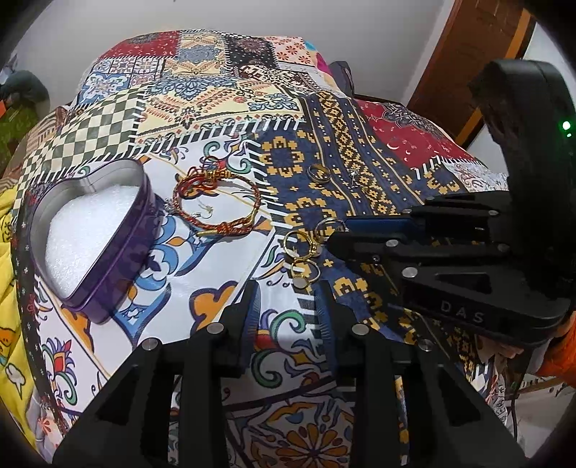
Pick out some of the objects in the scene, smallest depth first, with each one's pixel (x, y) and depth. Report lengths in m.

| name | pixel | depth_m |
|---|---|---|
| gold ring | [299, 281] | 0.128 |
| red braided bracelet | [196, 178] | 0.156 |
| gold ring | [324, 175] | 0.196 |

